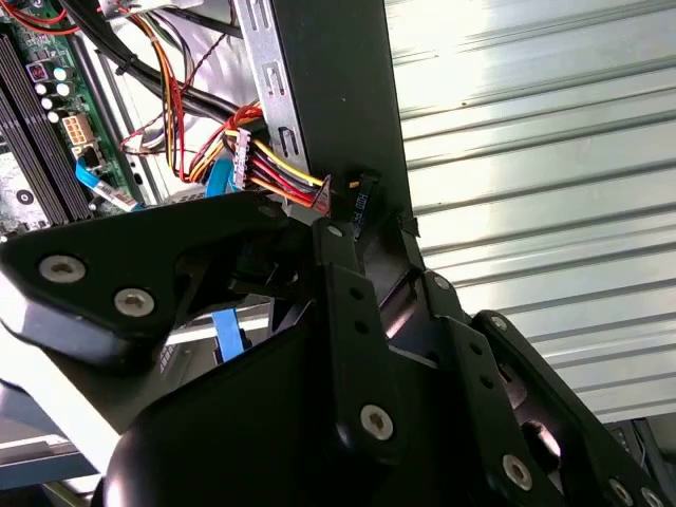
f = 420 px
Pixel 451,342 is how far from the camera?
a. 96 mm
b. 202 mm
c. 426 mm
a.
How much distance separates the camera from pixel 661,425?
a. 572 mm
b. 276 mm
a.
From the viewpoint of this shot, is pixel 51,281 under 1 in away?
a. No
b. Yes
a.
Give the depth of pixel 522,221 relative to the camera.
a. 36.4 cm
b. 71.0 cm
a.
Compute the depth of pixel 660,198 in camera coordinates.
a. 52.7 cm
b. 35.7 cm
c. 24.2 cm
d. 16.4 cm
b.
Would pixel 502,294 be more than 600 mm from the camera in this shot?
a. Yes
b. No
b.
